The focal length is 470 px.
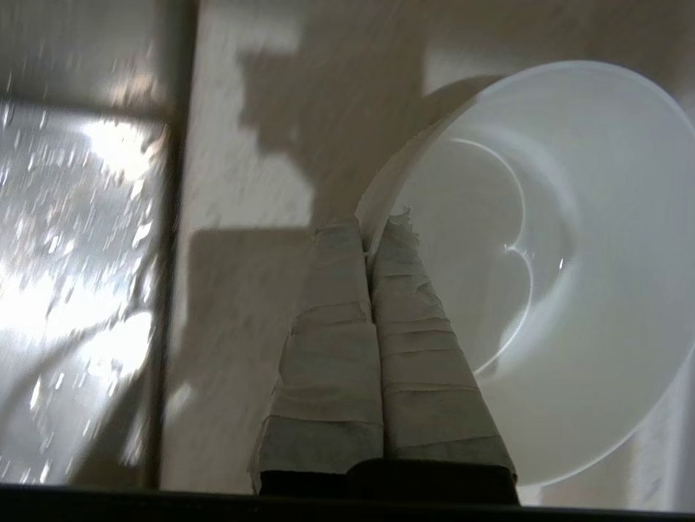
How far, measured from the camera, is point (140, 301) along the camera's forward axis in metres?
0.338

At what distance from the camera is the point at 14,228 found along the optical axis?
307 millimetres

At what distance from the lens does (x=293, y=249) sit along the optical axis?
171mm

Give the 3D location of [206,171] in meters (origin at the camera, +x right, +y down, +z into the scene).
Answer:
(-0.049, -0.031, 0.158)

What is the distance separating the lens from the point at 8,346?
0.312 m

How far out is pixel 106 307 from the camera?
1.078 ft

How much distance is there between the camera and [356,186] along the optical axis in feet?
0.568

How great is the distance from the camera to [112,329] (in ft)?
1.083

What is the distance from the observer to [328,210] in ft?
0.563

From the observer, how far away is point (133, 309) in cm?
33.6
